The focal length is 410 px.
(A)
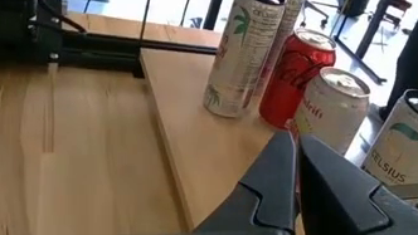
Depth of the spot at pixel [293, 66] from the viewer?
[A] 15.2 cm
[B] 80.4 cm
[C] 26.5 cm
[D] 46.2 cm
D
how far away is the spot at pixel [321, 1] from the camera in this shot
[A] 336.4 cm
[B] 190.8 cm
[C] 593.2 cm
A
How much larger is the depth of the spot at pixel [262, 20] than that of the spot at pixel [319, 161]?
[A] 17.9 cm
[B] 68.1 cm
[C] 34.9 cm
C
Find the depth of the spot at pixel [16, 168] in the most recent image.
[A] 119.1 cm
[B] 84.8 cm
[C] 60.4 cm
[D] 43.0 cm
D
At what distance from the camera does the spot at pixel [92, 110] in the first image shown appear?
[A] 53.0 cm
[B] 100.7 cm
A
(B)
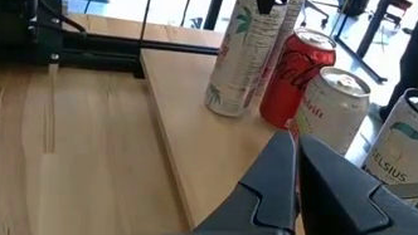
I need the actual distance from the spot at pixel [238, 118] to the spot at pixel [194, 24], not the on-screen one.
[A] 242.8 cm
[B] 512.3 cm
A
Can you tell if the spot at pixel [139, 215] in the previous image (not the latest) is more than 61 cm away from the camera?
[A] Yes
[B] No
B
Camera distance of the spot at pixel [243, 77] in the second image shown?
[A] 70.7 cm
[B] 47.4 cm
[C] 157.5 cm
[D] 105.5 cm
B
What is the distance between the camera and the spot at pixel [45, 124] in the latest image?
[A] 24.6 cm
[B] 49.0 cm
B
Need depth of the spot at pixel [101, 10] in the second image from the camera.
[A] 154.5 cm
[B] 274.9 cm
B
